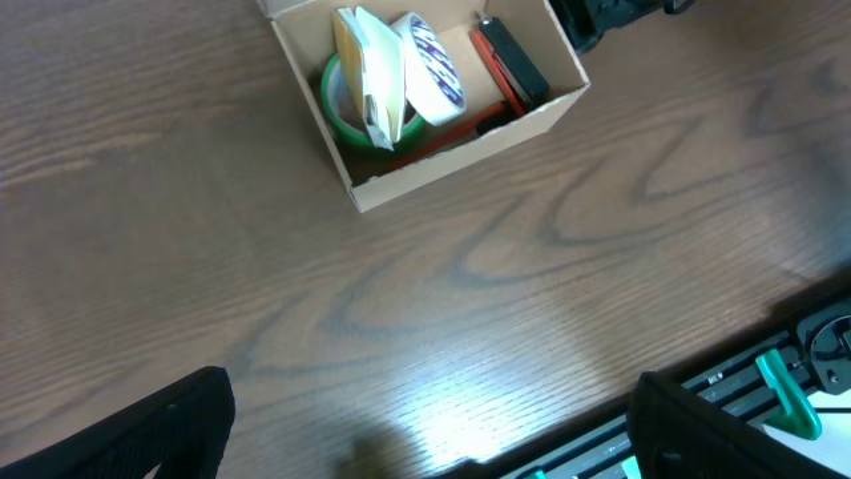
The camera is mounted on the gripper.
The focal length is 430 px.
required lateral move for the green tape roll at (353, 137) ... left
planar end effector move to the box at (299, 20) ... left 9.5 cm and up 7.8 cm
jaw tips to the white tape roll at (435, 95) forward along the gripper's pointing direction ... 27.3 cm
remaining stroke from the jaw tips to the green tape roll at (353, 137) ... 28.3 cm
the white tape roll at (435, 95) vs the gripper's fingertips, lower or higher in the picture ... higher
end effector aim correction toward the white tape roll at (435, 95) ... right 0.5 cm and up 2.7 cm
